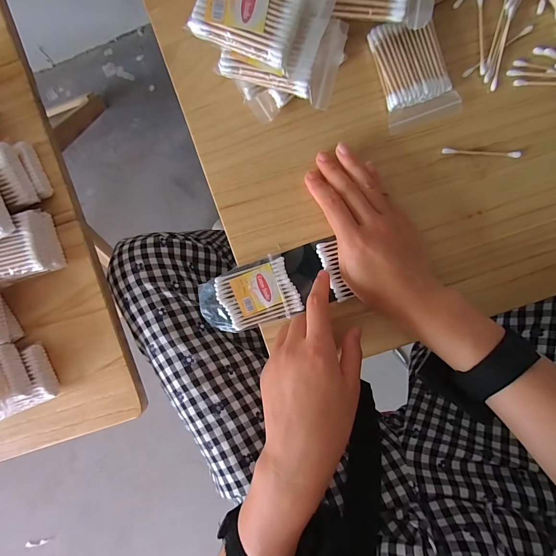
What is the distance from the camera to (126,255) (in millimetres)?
334

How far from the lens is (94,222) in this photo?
83.2 centimetres

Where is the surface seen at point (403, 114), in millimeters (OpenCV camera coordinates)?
(119, -155, 288)

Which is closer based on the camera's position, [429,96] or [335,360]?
[335,360]

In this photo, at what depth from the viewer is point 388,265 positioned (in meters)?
0.253

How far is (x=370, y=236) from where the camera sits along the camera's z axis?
256 millimetres

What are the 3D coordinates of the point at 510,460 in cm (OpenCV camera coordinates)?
(21.8, 17.1, 28.6)

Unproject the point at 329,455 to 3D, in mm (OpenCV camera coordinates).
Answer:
(36, 125, 214)

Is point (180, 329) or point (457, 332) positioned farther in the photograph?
point (180, 329)

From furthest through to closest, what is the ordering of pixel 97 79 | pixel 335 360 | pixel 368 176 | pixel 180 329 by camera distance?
pixel 97 79 > pixel 180 329 > pixel 368 176 > pixel 335 360

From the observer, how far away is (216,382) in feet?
1.016

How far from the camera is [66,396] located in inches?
12.60

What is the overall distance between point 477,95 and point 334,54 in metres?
0.148

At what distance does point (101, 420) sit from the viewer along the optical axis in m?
0.323

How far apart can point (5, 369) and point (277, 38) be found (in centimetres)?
37.5

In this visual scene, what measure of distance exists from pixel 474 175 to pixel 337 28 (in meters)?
0.181

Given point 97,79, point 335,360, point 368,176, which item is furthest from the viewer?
point 97,79

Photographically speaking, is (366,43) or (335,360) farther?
(366,43)

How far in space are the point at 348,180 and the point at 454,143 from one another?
4.54 inches

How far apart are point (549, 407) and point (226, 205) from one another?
0.303 meters

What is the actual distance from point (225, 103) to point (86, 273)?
22.1 centimetres

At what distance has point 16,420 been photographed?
1.058 feet

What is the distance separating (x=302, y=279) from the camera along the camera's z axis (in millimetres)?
301
